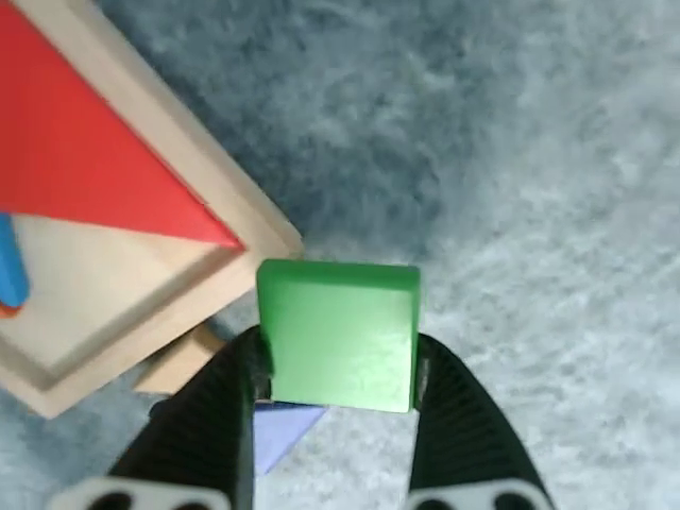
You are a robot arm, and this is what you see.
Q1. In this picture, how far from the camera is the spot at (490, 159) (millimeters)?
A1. I'd estimate 116 mm.

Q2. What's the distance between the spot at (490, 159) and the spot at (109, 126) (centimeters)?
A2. About 9.0 cm.

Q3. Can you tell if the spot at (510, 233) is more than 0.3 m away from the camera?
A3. no

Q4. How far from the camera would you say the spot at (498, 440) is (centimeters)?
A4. Its depth is about 8.5 cm.

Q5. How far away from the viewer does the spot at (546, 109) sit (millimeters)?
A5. 109 mm or so.

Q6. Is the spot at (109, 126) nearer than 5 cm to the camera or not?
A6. no

